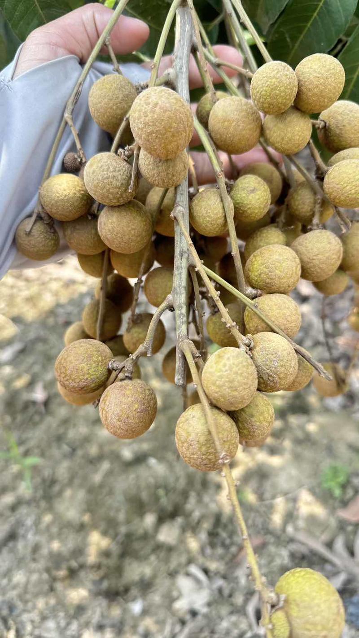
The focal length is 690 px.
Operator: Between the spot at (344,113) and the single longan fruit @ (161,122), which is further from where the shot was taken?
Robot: The spot at (344,113)
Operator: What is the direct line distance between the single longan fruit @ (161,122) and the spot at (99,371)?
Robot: Approx. 10.4 cm
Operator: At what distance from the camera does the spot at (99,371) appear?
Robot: Approx. 28.6 cm
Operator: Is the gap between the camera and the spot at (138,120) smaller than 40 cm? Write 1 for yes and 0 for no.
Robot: 1
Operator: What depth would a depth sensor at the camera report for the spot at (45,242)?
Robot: Approx. 33.7 cm
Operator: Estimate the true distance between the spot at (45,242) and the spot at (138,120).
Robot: Approx. 10.2 cm
